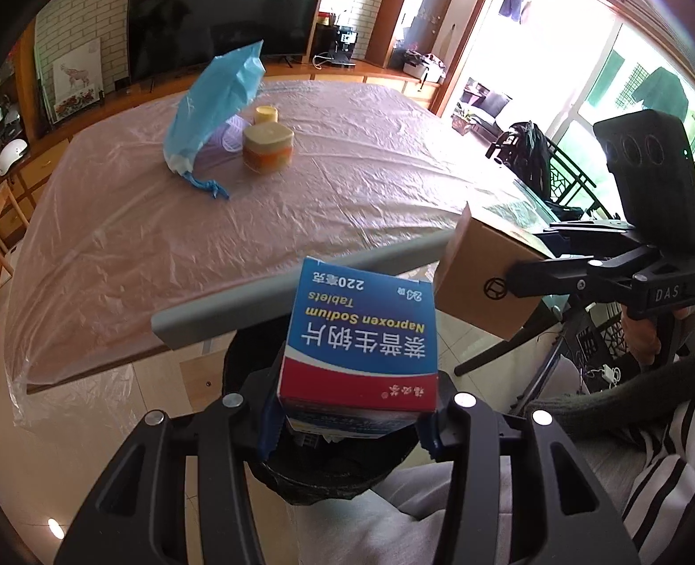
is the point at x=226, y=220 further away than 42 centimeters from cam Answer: No.
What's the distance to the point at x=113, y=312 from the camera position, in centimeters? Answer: Approximately 13 centimeters.
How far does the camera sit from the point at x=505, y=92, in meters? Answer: It's roughly 2.26 meters from the lens.
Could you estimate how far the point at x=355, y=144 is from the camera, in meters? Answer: Around 0.30 meters.
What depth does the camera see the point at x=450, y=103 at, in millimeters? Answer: 2151 millimeters or so.
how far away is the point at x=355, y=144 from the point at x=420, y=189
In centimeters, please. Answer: roughly 10 centimeters
